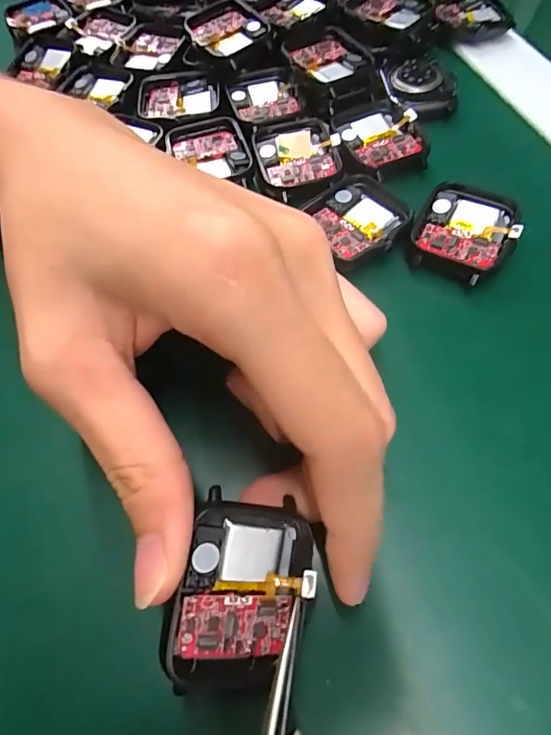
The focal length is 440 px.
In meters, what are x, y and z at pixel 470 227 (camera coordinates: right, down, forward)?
(0.080, -0.057, 0.180)

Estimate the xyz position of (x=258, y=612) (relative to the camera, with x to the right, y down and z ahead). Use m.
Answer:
(-0.005, 0.065, 0.117)

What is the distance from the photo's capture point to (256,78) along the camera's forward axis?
0.23m

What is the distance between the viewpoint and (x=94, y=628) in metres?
0.15

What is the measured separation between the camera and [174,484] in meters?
0.11

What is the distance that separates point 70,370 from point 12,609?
0.10 metres

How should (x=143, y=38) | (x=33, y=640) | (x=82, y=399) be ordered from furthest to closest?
(x=143, y=38)
(x=33, y=640)
(x=82, y=399)

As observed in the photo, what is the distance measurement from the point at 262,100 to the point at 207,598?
0.751 ft

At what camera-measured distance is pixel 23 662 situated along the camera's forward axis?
140 millimetres

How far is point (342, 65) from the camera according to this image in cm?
22.3

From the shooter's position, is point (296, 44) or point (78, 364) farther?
point (296, 44)

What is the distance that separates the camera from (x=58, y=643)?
14.5 cm

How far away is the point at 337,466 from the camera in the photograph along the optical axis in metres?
0.10

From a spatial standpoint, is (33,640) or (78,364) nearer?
(78,364)

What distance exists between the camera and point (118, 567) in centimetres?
15.6

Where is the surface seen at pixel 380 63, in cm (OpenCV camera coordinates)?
(5.7, -16.5, 23.8)

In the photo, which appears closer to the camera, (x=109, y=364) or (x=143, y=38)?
(x=109, y=364)

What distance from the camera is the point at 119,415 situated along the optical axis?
0.358ft

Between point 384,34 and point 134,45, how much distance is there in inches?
5.51

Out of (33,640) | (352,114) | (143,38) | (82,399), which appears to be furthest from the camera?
(143,38)

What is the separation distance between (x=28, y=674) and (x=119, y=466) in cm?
8.9

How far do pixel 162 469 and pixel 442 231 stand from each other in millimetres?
145

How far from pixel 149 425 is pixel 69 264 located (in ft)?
0.14
